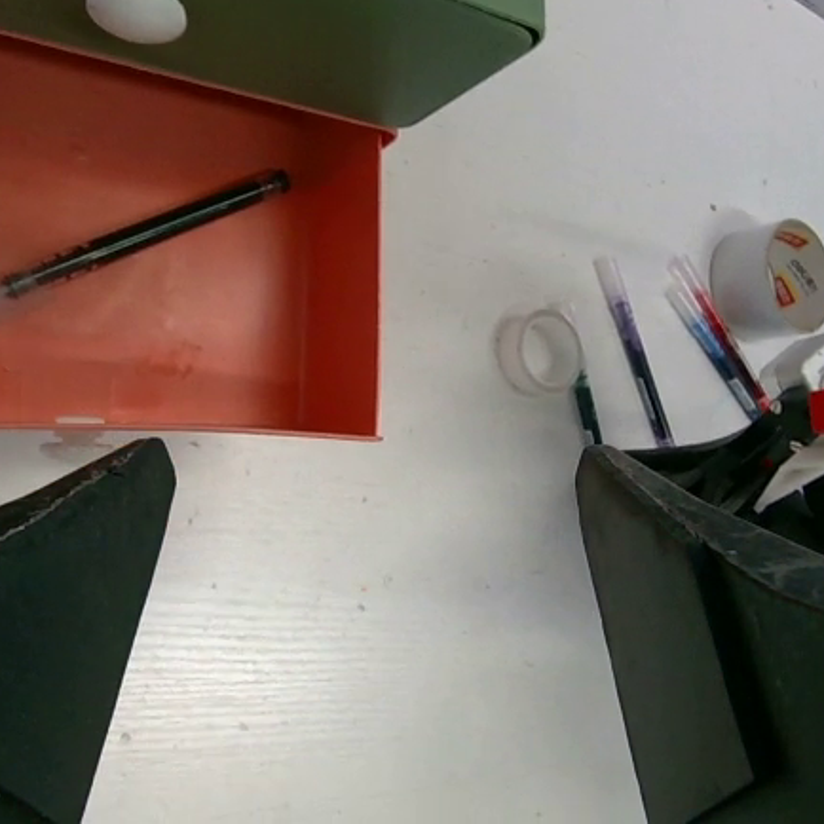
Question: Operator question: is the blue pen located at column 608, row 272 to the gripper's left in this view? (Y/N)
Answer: N

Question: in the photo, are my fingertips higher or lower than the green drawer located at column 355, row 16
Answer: lower

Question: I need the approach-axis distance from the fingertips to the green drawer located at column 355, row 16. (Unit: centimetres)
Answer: 9.8 cm

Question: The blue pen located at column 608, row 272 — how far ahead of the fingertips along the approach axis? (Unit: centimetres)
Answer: 28.7 cm

